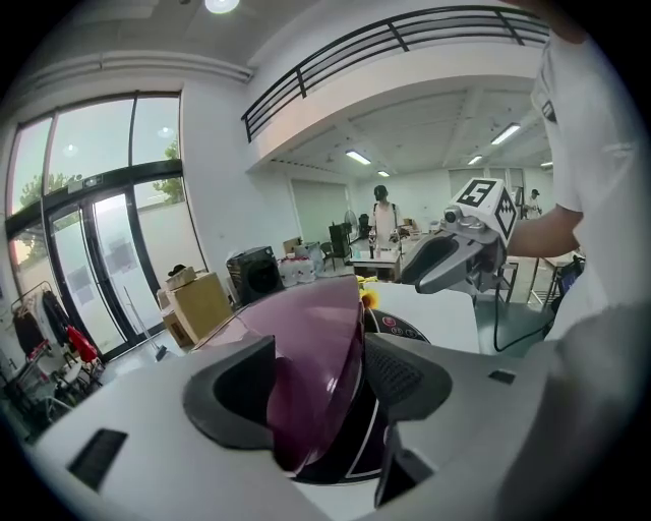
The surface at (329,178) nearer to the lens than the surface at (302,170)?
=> no
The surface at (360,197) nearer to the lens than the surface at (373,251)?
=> no
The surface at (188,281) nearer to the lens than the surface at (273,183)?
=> yes
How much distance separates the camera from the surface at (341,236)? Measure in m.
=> approximately 4.54 m
